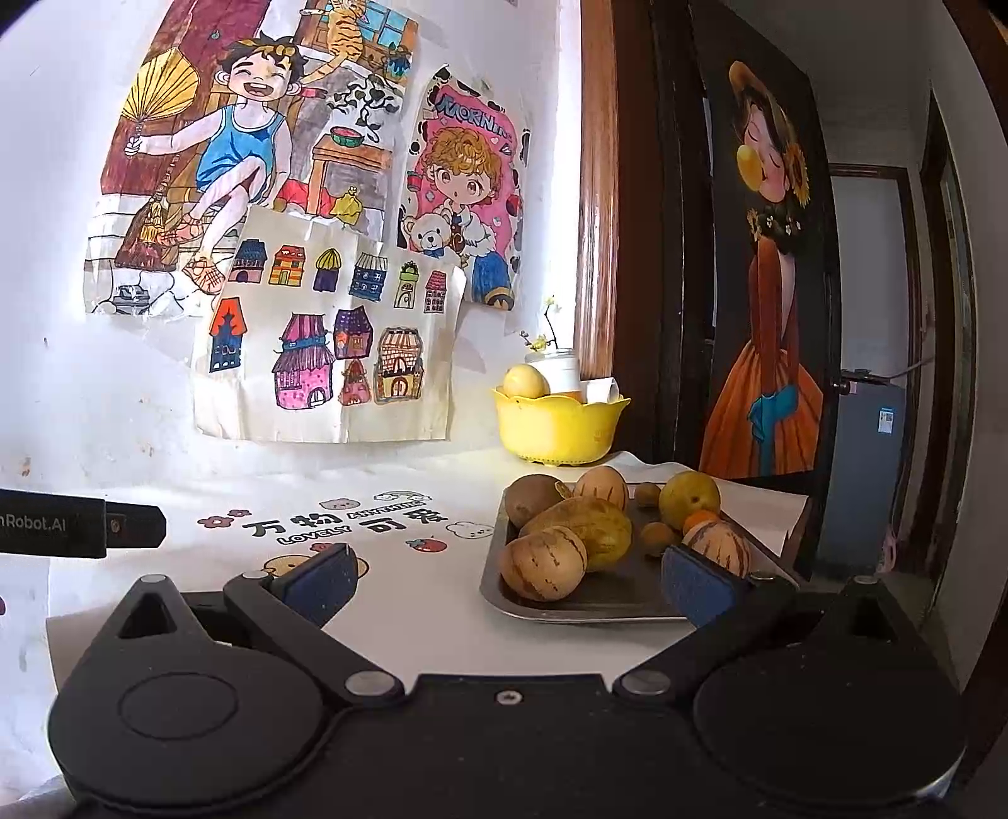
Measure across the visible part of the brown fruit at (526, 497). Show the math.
True size: about 4.7 cm
Edges: (506, 512), (555, 478)
Apparent size = sqrt((555 - 506)^2 + (512 - 478)^2) = 60 px
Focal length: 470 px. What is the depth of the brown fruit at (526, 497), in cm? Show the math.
Depth = focal length * true size / apparent size = 470 * 4.7 / 60 = 36.8 cm
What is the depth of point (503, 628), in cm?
23.4
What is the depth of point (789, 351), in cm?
111.5
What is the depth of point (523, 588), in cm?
25.3
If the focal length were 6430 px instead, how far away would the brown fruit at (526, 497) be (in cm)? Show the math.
Depth = focal length * true size / apparent size = 6430 * 4.7 / 60 = 503.7 cm
